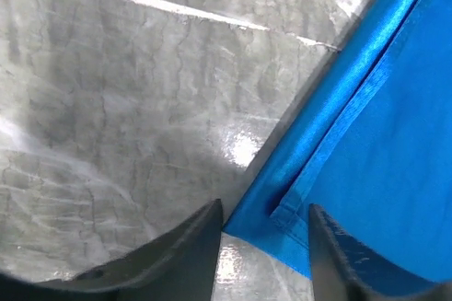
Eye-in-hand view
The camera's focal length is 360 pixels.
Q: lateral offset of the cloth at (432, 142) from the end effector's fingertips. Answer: 8.8 cm right
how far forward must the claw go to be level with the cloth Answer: about 5.4 cm
